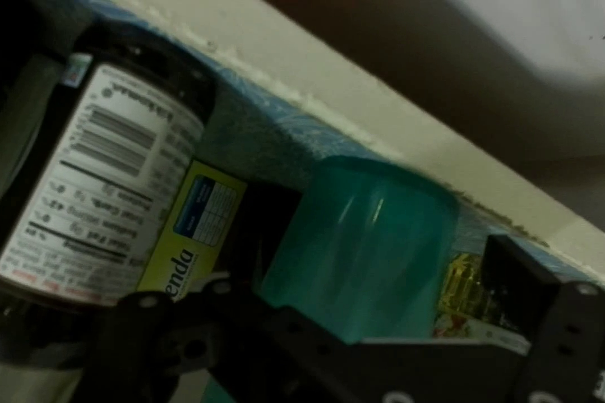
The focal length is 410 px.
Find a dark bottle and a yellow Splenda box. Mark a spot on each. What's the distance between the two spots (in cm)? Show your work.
Dark bottle: pixel (63, 249), depth ≈ 10.6 cm
Yellow Splenda box: pixel (183, 259), depth ≈ 32.8 cm
Difference across the image ≈ 4.3 cm
Depth difference = 32.8 - 10.6 = 22.2 cm
Straight-line distance = √(difference across the image² + depth difference²) = √(4.3² + 22.2²) = 22.6 cm
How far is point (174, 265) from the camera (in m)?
0.325
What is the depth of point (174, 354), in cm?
11.2
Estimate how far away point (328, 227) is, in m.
0.153
